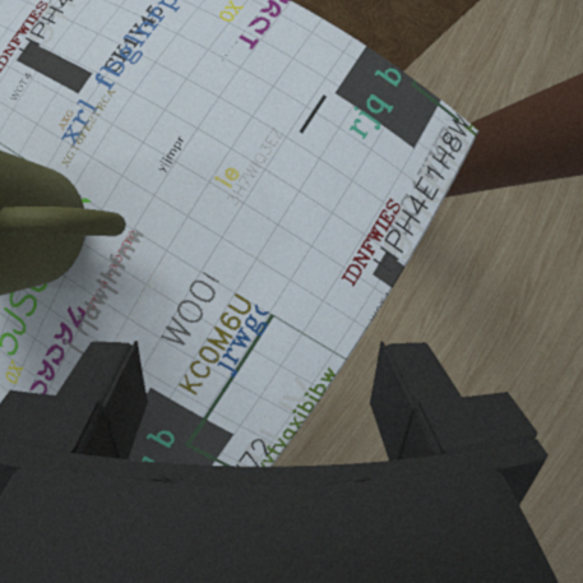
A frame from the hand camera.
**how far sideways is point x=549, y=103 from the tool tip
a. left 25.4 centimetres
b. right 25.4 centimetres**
b. right 25.4 centimetres

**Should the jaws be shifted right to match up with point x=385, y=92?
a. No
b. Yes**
b. Yes

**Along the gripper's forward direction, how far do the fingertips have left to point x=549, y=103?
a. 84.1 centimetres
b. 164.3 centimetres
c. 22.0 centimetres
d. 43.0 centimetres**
c. 22.0 centimetres

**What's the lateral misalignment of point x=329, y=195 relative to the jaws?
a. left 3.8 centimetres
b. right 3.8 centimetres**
b. right 3.8 centimetres

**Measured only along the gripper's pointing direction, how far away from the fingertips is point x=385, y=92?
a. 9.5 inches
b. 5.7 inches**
b. 5.7 inches

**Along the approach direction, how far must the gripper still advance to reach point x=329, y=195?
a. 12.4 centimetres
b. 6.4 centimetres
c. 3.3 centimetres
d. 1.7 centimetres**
a. 12.4 centimetres

